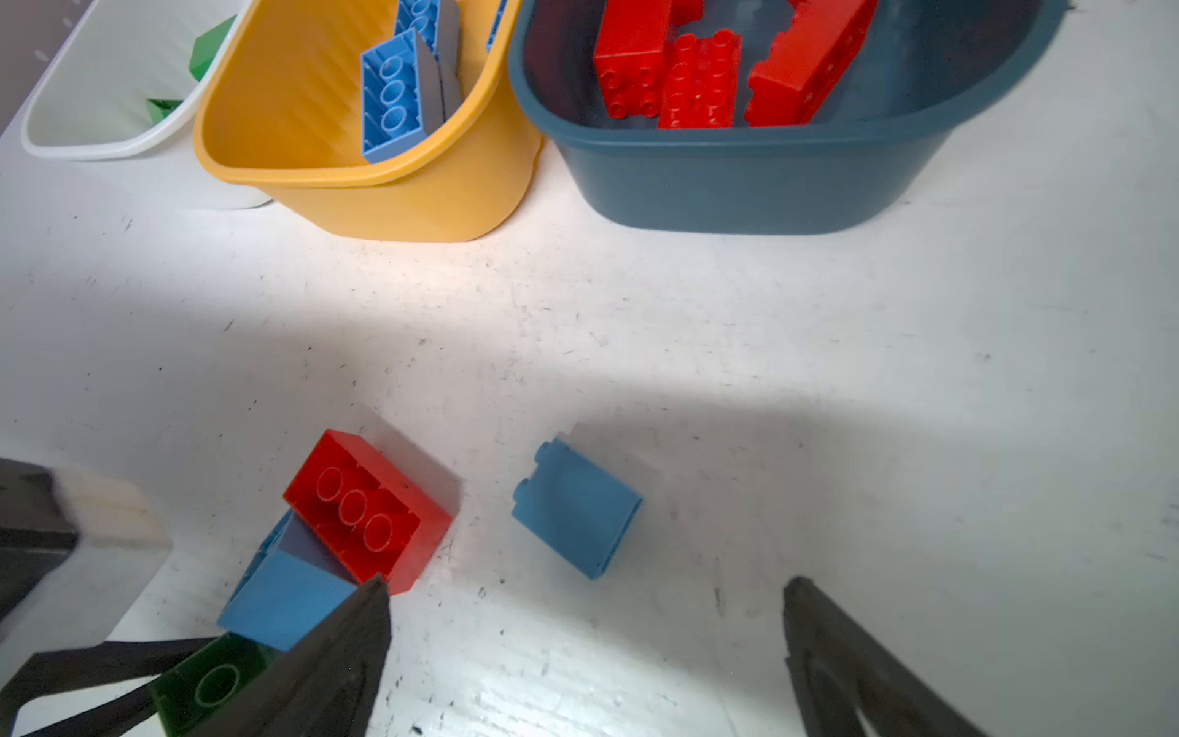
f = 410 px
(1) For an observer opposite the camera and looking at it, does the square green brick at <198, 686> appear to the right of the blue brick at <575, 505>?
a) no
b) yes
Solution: b)
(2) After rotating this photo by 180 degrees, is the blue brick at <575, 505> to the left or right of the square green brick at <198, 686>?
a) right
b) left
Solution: b)
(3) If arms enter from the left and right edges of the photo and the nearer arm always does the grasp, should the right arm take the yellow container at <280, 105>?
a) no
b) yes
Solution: a)
